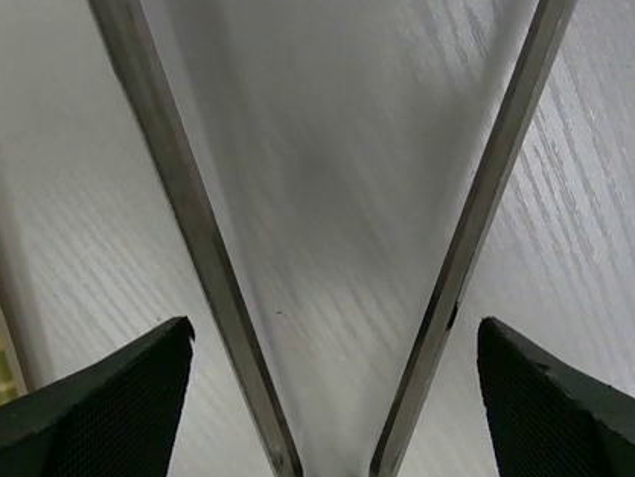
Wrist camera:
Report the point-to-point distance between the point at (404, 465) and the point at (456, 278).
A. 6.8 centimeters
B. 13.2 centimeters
A.
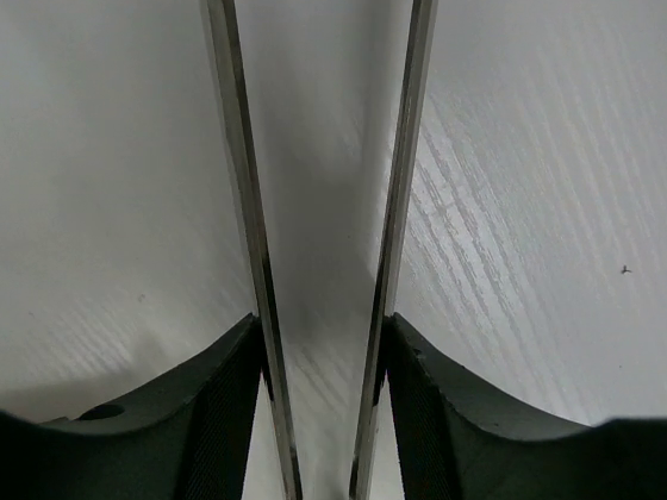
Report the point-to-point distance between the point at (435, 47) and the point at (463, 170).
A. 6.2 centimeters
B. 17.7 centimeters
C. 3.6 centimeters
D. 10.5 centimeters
C.
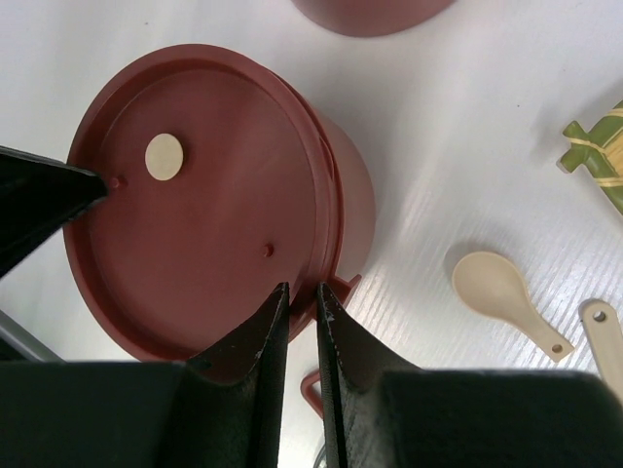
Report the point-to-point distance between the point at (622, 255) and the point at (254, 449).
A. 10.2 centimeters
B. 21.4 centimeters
B.
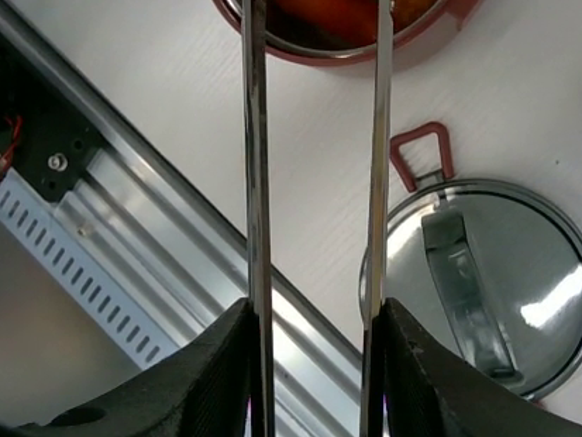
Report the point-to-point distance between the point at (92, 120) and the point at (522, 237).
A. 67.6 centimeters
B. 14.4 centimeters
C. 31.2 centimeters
C.
